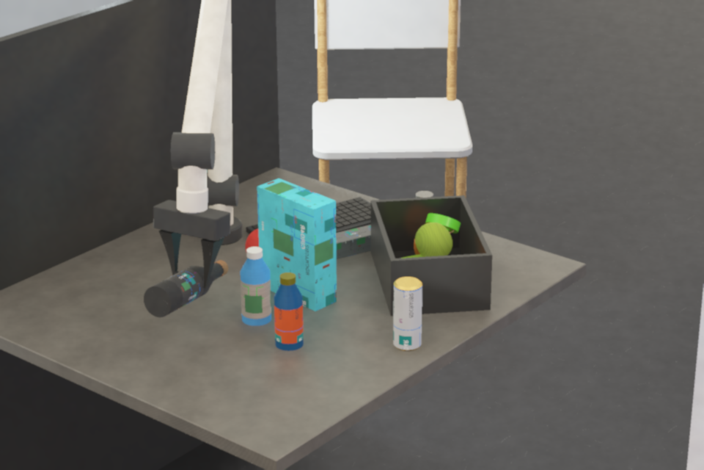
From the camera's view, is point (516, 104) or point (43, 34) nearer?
point (43, 34)

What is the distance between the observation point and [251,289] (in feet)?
10.49

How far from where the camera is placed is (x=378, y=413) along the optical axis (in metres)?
4.16

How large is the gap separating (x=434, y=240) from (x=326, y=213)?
0.24 m

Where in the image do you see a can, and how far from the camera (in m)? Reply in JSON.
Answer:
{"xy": [407, 313], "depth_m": 3.096}

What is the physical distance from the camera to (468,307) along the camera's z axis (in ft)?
10.76

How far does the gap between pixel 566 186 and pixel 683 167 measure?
0.45 m

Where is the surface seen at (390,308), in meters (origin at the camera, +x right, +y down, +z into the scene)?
(0.076, 0.144, 3.261)

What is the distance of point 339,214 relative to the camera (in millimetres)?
3678

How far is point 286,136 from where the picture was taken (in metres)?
5.91

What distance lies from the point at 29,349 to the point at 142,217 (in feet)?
1.92

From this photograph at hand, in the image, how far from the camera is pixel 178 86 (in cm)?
363.4

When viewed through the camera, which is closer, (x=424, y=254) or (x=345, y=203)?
(x=424, y=254)

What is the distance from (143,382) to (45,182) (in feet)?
1.91

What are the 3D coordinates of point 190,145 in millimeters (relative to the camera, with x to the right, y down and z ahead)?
(-296, -165, 3039)

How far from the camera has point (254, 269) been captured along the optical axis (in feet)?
10.46

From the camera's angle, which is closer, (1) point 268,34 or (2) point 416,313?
(2) point 416,313

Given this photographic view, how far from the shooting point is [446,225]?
339.1 cm
